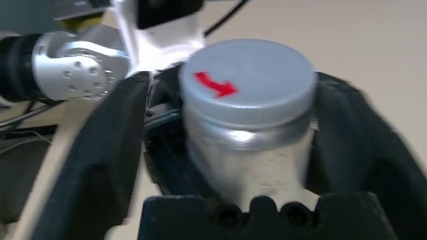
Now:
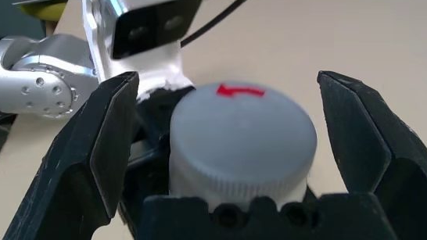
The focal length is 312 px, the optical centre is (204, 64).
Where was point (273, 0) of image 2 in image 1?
[302, 6]
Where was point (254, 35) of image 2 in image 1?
[283, 40]
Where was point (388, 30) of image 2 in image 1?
[425, 31]
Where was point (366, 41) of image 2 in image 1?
[401, 43]
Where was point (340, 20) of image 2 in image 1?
[373, 23]
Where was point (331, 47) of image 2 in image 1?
[364, 49]
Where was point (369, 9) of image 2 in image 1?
[404, 11]
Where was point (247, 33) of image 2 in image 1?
[276, 38]
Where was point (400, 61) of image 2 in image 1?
out of view
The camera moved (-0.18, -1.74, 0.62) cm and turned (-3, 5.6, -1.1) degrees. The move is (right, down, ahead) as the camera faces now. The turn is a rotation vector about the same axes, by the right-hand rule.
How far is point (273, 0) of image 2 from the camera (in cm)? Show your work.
Same point in image 1: (302, 6)
Lens distortion: small
Without the rotation = (302, 6) rotated by (3, -5.6, 1.1) degrees = (271, -8)
Disparity in y = -8 − 0 = -8 px, too small to triangulate
Depth by eye ≈ 66.7 cm
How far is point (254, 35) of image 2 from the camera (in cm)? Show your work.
Same point in image 1: (283, 40)
Lens distortion: small
Without the rotation = (283, 40) rotated by (3, -5.6, 1.1) degrees = (252, 25)
Disparity in y = 25 − 35 = -10 px
Pixels from centre = 25 − 64 = -39 px
Depth = (focal length × move down − pixels from centre × move ahead) / disparity = (312 × (-1.74) − (-39) × 0.62) / (-10) = (-542.88 − (-24.18)) / (-10) = -518.7 / (-10) = 51.9 cm
